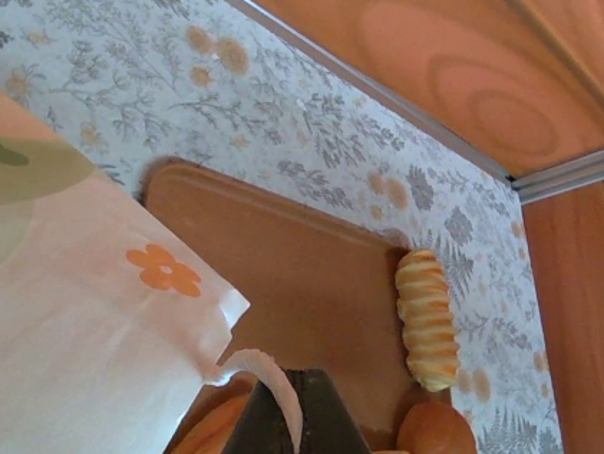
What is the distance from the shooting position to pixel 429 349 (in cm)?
57.1

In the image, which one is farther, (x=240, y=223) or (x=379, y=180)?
(x=379, y=180)

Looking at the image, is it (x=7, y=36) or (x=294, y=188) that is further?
(x=294, y=188)

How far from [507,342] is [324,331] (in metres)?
0.365

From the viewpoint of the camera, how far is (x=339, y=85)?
65.0cm

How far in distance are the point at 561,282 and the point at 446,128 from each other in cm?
31.5

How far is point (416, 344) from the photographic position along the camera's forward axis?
0.576 metres

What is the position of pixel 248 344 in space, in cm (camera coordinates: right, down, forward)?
(-4.2, 9.2, 44.5)

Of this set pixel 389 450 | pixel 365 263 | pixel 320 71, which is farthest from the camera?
pixel 320 71

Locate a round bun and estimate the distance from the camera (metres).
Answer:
(439, 447), 0.519 metres

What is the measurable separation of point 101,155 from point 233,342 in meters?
0.171

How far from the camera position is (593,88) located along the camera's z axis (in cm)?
76.4

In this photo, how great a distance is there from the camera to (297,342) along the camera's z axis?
484mm

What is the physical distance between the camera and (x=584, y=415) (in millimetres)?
829

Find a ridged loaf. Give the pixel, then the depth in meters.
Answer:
(428, 318), 0.579 meters

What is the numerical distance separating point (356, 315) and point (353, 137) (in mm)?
210

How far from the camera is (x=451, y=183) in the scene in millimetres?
779

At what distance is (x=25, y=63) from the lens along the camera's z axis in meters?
0.375

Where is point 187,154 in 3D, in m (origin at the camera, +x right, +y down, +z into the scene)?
(-0.095, -0.060, 0.458)
